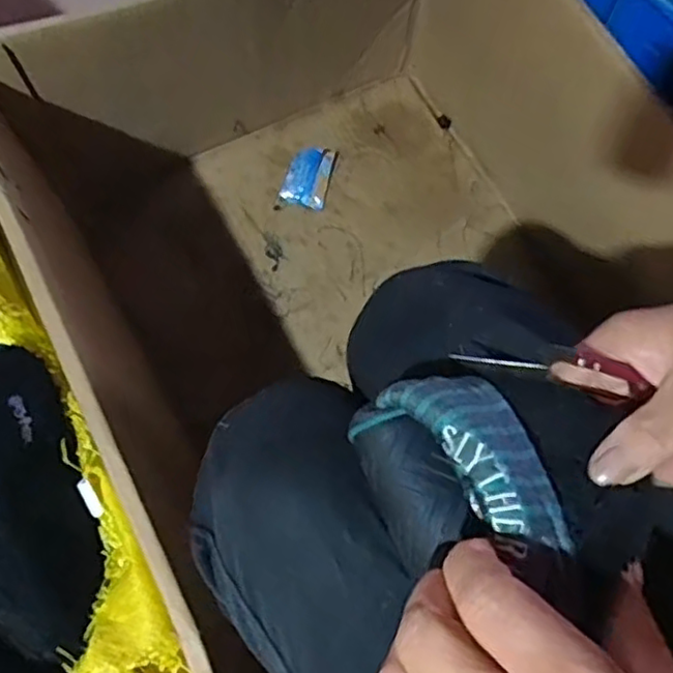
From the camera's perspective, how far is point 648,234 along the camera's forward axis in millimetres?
575

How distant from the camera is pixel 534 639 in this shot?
0.19 m

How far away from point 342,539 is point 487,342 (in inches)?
4.34

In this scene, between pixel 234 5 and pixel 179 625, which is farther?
pixel 234 5

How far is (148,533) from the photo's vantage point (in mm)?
411

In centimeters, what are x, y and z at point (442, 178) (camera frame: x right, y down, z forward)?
(13.1, -19.5, 84.1)

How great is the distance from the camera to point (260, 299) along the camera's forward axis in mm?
776

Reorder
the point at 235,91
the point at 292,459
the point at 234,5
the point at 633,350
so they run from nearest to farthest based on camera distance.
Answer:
the point at 633,350, the point at 292,459, the point at 234,5, the point at 235,91

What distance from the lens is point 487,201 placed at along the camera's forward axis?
0.82 m

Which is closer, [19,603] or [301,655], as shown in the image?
[301,655]

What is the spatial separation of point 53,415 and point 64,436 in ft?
0.05

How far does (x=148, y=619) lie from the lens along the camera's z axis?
0.41m

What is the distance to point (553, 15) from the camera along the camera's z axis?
0.58 m

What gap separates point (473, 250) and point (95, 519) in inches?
20.84

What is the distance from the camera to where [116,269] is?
2.483 ft

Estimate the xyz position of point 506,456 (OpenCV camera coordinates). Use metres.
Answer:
(0.061, 0.043, 0.246)

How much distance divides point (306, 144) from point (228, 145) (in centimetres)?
9.6

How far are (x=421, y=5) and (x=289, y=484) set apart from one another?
662mm

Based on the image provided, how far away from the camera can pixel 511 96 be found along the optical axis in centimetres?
70.6

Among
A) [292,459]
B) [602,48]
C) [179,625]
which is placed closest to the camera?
[292,459]

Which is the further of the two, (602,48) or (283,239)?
(283,239)

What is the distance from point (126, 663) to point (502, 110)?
626 mm

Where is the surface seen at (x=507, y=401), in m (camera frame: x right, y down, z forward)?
(0.068, 0.026, 0.270)
